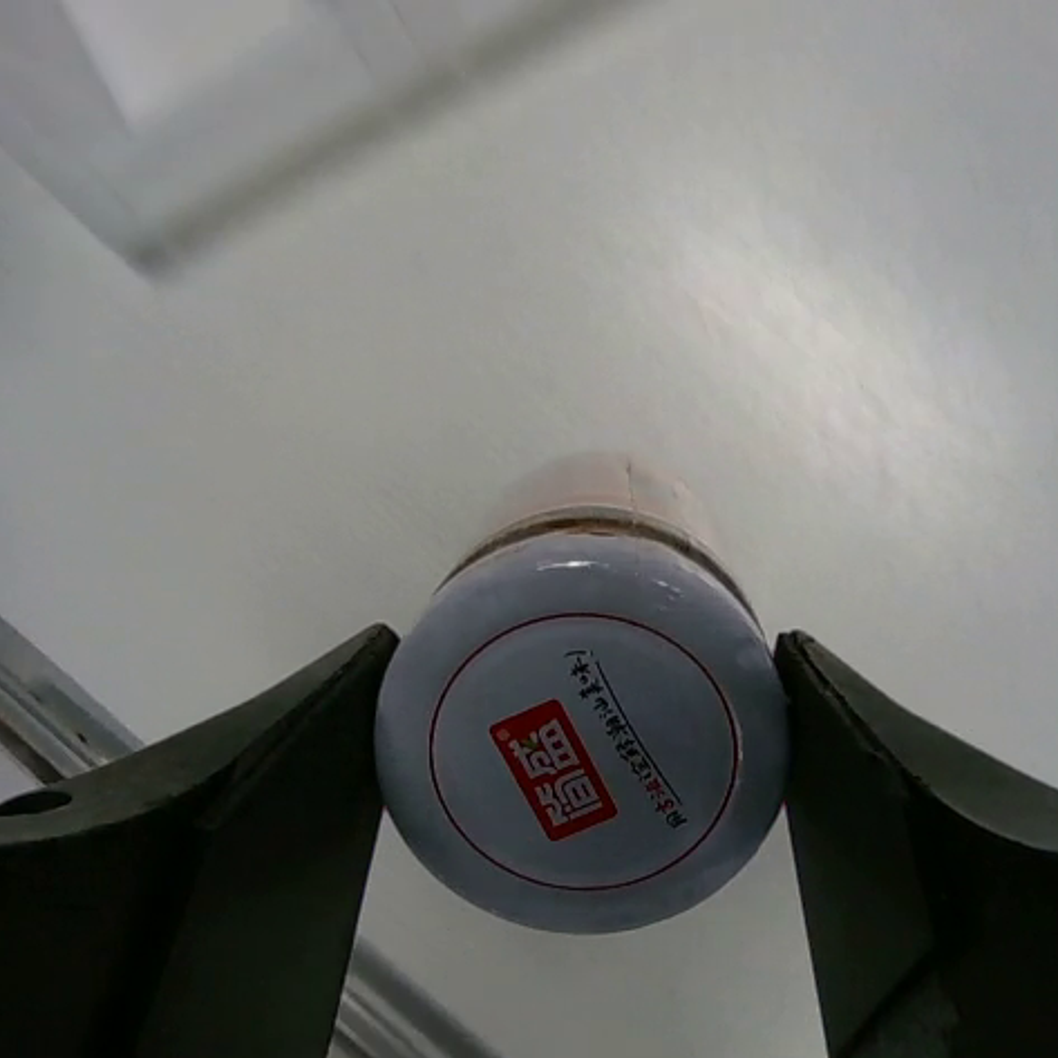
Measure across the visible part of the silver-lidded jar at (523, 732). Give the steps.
Actual size: about 5.7 cm
Edge pixels: (384, 801), (754, 620)
Apparent size = sqrt((754 - 384)^2 + (801 - 620)^2) = 412 px
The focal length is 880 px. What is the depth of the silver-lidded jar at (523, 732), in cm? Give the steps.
Depth = focal length * actual size / apparent size = 880 * 5.7 / 412 = 12.2 cm
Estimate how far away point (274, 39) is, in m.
0.30
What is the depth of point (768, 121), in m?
0.28
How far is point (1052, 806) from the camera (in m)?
0.08
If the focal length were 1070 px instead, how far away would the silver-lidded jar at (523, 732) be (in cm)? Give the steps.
Depth = focal length * actual size / apparent size = 1070 * 5.7 / 412 = 14.8 cm
